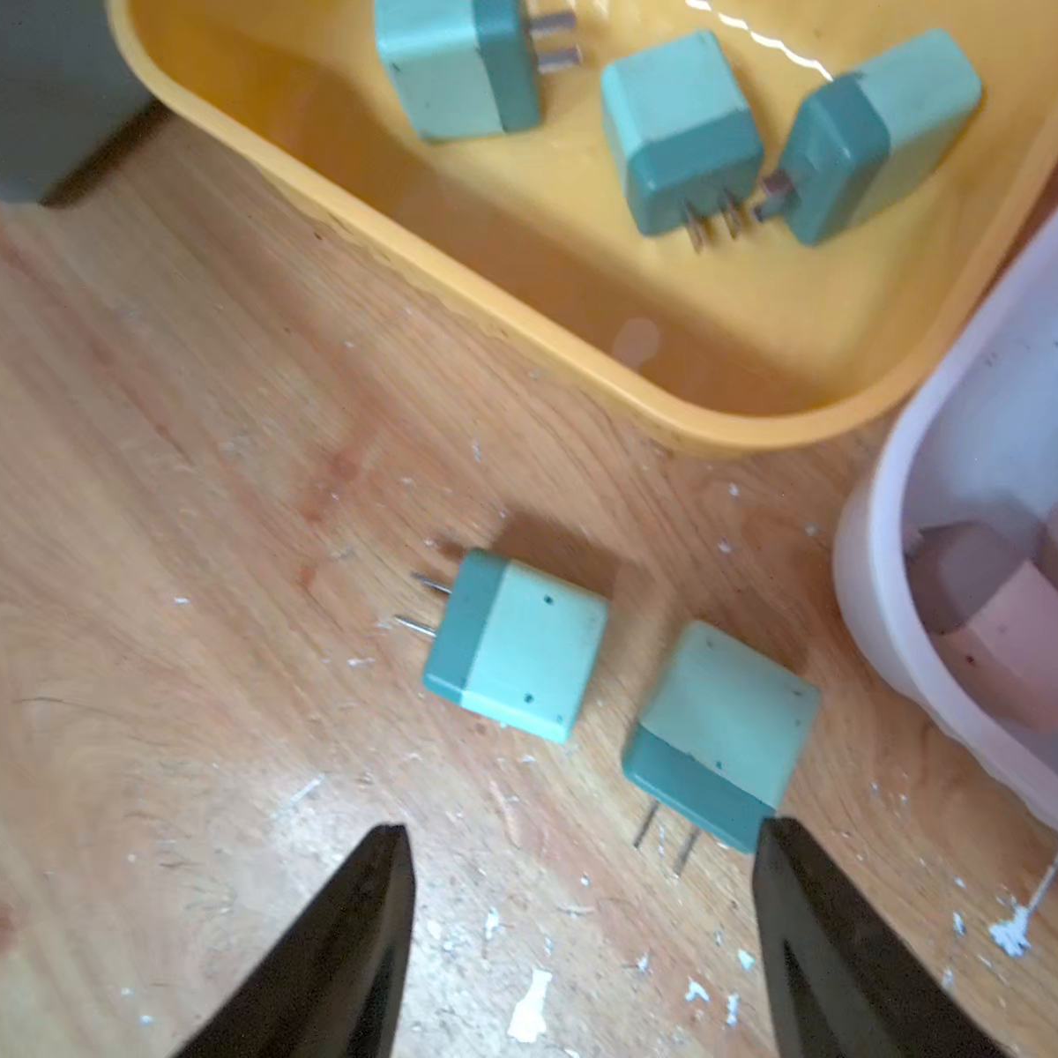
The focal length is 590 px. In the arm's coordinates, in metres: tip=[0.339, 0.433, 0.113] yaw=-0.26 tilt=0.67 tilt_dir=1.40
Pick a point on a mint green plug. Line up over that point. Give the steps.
Mint green plug: at (517, 645)
Going straight down, the gripper lands at: (606, 752)
Offset right in the image ≈ -0.023 m
Offset up in the image ≈ 0.030 m
Image right, in the arm's axes = (cos(yaw), sin(yaw)) = (cos(-0.26), sin(-0.26)) = (0.966, -0.257)
Image up, in the arm's axes = (-sin(yaw), cos(yaw)) = (0.257, 0.966)
Move = offset right × image right + offset up × image up = -0.023 × (0.966, -0.257) + 0.030 × (0.257, 0.966) = (-0.015, 0.035) m
Target = tip + move = (0.339, 0.433) + (-0.015, 0.035) = (0.324, 0.468) m
Distance to move = √((-0.015)² + 0.035²) = 0.038 m
Lined up to begin with (within 0.02 m)? 0.038 ≥ 0.02, so no
